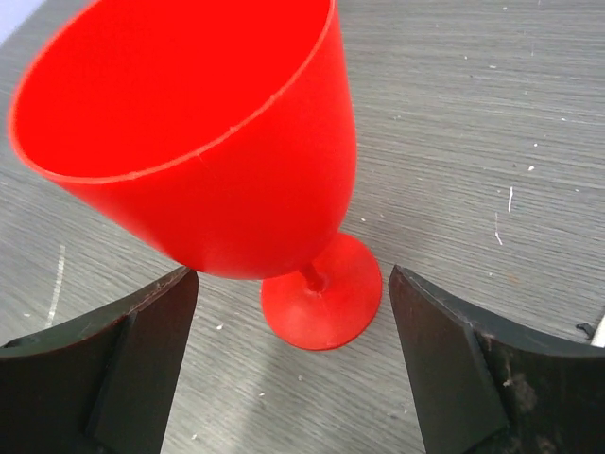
Find the distance between the spot at pixel [20, 69] and the spot at pixel [401, 400]. (in centimetres)
Answer: 62.0
What's the distance from my viewpoint to the spot at pixel [354, 242] (centimetres)?
Answer: 22.9
The spot at pixel [386, 397] vs the spot at pixel [389, 231]: is the first one farther from the camera?
Answer: no
From where this photo was taken, how far away is the spot at pixel [401, 400] (centimetres)?
Answer: 18.2
Tell me the distance between the camera and the spot at pixel [291, 241]. (in centimetres)
Answer: 10.6
How far back from the lens is the spot at pixel [20, 69] (centimetres)?
Answer: 50.5
distance camera the spot at pixel [84, 420]
(in centimetres)
Answer: 7.4
